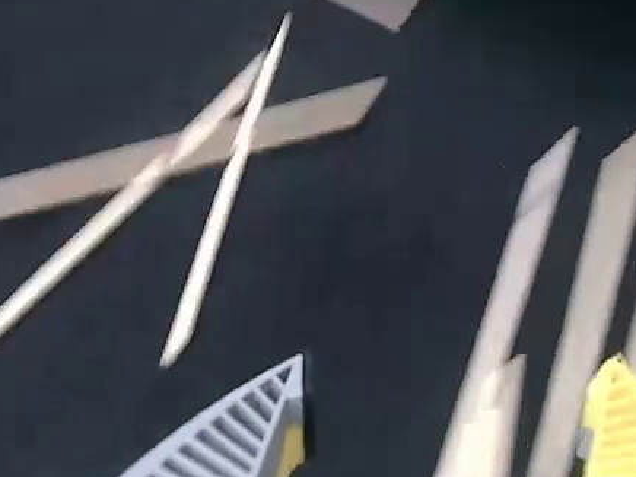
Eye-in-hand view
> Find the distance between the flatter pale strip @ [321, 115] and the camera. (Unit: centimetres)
33.9 centimeters
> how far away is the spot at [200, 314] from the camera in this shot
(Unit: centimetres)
29.3 centimeters
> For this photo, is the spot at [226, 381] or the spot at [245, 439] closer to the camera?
the spot at [245, 439]
